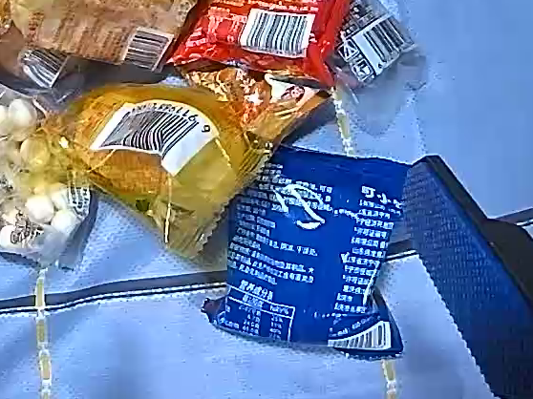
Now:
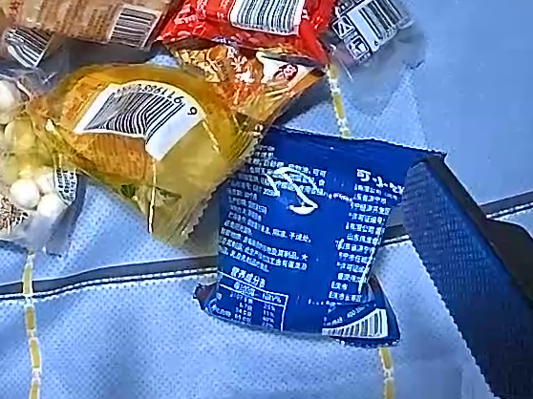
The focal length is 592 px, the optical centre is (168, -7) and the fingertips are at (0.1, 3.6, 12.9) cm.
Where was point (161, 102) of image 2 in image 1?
[176, 121]
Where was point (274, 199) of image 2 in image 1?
[282, 215]
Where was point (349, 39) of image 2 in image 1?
[353, 62]
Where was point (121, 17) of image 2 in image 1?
[135, 39]
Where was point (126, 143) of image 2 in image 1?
[142, 159]
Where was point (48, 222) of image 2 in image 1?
[62, 237]
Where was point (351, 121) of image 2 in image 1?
[355, 141]
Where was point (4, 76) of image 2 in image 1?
[21, 95]
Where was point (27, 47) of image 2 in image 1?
[42, 67]
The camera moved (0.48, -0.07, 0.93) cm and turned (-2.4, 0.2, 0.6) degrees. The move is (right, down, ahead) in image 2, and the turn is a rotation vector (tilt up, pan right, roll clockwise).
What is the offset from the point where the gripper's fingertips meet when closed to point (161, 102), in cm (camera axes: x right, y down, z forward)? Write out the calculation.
Match in image 1: (176, 121)
Lens distortion: small
With the camera's turn undone = (176, 121) rotated by (2.4, -0.2, -0.6) degrees = (175, 95)
Disparity in x = 175 - 161 = 14 px
Pixels from centre = 175 - 168 = 7 px
Depth = (focal length * move right - pixels from centre * move ahead) / disparity = (592 * 0.48 - 7 * 0.93) / 14 = (284.16 - 6.51) / 14 = 277.65 / 14 = 19.8 cm
Right of the camera = (x - centre x) * depth / focal length = (161 - 168) * 19.8 / 592 = -0.2 cm
Down from the camera = (y - centre y) * depth / focal length = (102 - (-7)) * 19.8 / 592 = 3.6 cm
From the fingertips = (right, down, depth) - fingertips = (-0.2, 3.6, 19.8) - (0.1, 3.6, 12.9) = (-0.3, 0.0, 6.9) cm
Between the fingers? no
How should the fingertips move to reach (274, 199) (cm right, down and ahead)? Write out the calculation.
Match in image 1: (282, 215)
Lens distortion: too large to triangulate
Estimated depth ≈ 21.2 cm
Right of the camera ≈ 4.0 cm
Down from the camera ≈ 7.8 cm
From the fingertips = (right, down, depth) - fingertips = (4.0, 7.8, 21.2) - (0.1, 3.6, 12.9) = (3.9, 4.2, 8.3) cm
Between the fingers? no
